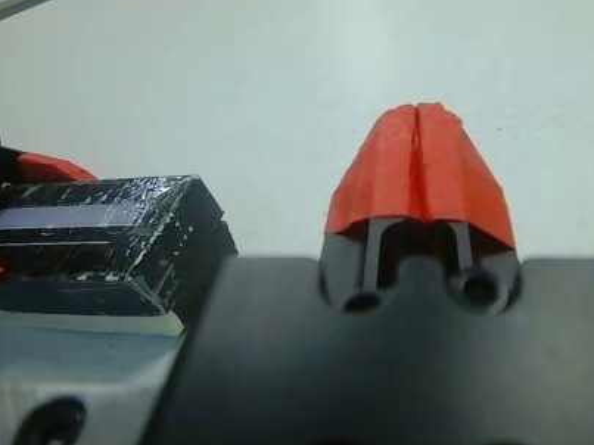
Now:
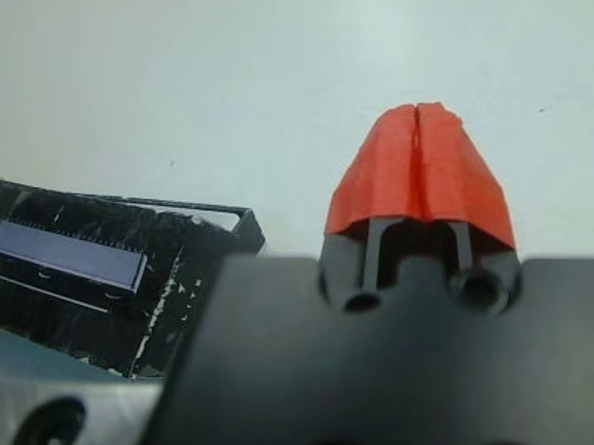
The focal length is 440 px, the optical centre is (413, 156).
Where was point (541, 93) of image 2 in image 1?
[518, 111]
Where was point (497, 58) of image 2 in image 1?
[476, 79]
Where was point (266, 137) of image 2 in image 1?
[254, 160]
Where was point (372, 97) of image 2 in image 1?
[357, 120]
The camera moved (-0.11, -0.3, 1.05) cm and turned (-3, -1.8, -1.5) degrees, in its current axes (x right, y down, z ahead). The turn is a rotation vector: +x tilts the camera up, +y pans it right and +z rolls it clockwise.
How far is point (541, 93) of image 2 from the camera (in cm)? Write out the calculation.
In image 1: (518, 111)
Lens distortion: small
With the camera's turn undone = (518, 111) rotated by (3, 1.8, 1.5) degrees = (535, 90)
Disparity in x = 535 − 541 = -6 px, too small to triangulate
Depth by eye ≈ 28.3 cm
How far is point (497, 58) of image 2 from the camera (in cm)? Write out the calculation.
In image 1: (476, 79)
Lens distortion: small
With the camera's turn undone = (476, 79) rotated by (3, 1.8, 1.5) degrees = (493, 56)
Disparity in x = 493 − 497 = -4 px, too small to triangulate
Depth by eye ≈ 33.4 cm
